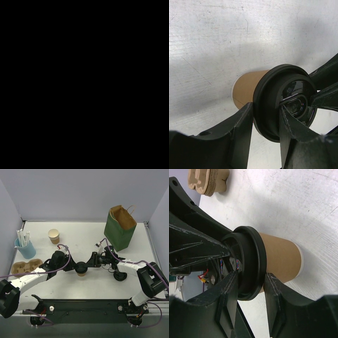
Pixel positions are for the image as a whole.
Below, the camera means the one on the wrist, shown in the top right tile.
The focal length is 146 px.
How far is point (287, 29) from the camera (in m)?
0.27
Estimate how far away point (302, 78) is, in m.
0.15
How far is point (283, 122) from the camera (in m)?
0.10
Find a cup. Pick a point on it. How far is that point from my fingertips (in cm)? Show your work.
Where the fingertips would meet: at (265, 106), depth ≈ 14.9 cm
Cup: at (247, 88), depth ≈ 18.6 cm
Ahead = object depth − fingertip depth = 18.6 − 14.9 = 3.7 cm
Right of the fingertips ≈ -2.4 cm
Down from the fingertips ≈ -1.9 cm
Total distance = √(ahead² + right² + down²) = √(3.7² + (-2.4)² + (-1.9)²) = 4.8 cm
